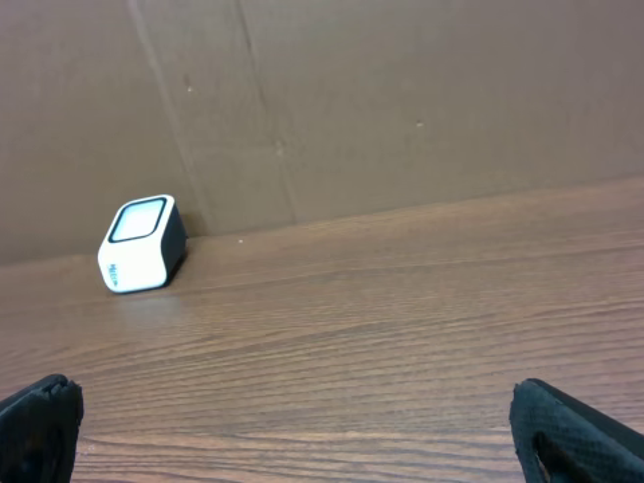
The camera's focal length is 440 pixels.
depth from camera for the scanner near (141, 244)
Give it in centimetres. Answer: approximately 54.2 cm
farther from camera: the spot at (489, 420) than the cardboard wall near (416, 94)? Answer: no
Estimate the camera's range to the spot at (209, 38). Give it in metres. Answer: approximately 0.551 m
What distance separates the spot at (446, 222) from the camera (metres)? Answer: approximately 0.555 m
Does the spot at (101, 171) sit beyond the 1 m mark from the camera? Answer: no
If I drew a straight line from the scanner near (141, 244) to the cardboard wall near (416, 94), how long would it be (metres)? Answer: approximately 0.394 m
